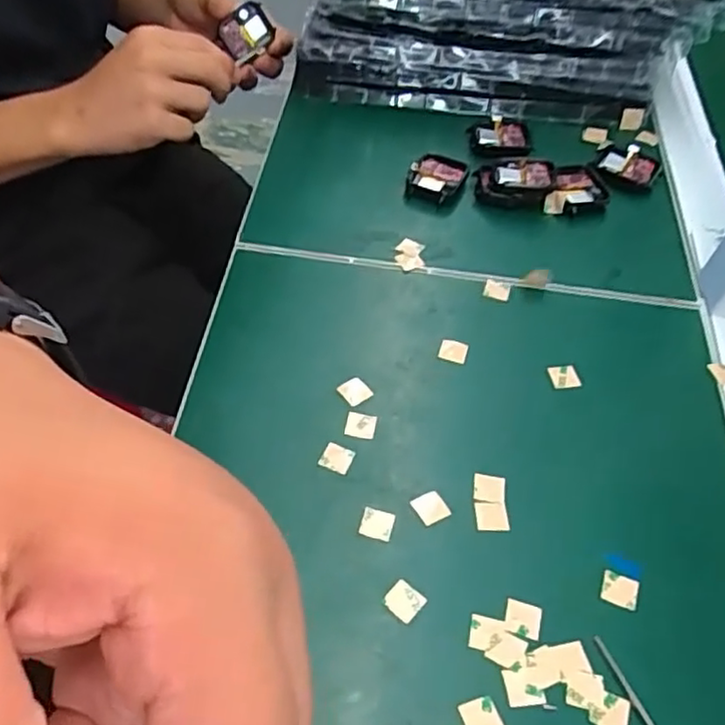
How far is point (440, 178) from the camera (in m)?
0.47
